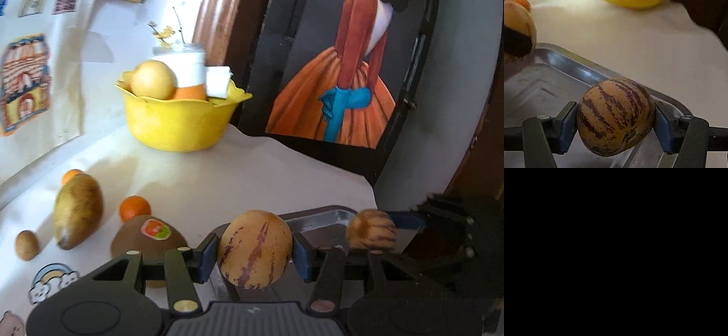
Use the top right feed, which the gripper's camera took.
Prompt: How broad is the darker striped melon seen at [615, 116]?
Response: 0.044 metres.

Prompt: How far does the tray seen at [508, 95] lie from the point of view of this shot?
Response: 0.212 metres.

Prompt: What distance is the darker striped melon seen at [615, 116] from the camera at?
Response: 0.118 metres.

